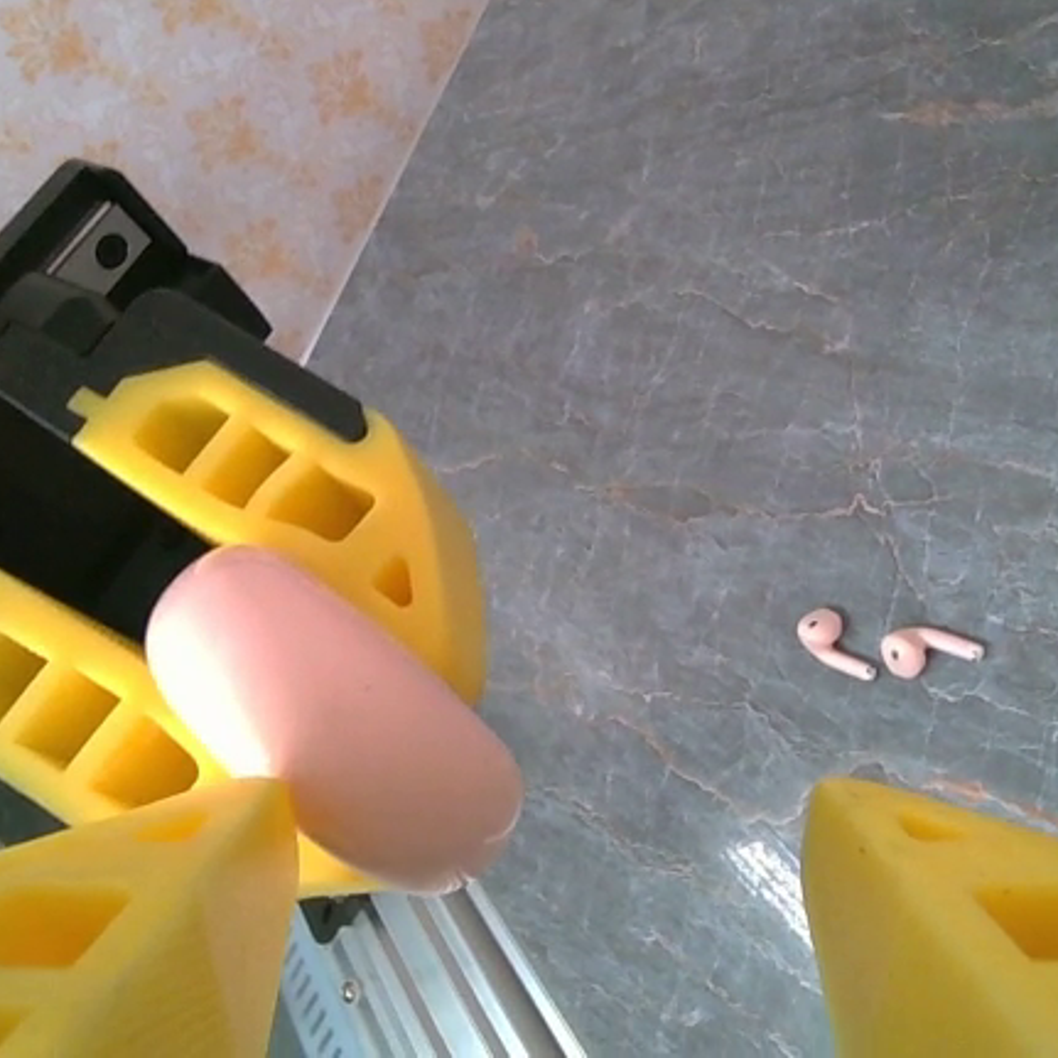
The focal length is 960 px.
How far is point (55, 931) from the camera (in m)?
0.071
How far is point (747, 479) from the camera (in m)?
0.404
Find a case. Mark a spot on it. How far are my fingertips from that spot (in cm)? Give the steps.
Where the fingertips would meet: pixel (548, 821), depth ≈ 9.3 cm
Case: pixel (342, 727), depth ≈ 9.9 cm
Forward = object depth - fingertip depth = 9.9 - 9.3 = 0.6 cm
Right of the fingertips ≈ -2.1 cm
Down from the fingertips ≈ -0.8 cm
Distance = sqrt(forward^2 + right^2 + down^2) = sqrt(0.6^2 + (-2.1)^2 + (-0.8)^2) = 2.3 cm
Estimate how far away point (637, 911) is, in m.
0.386
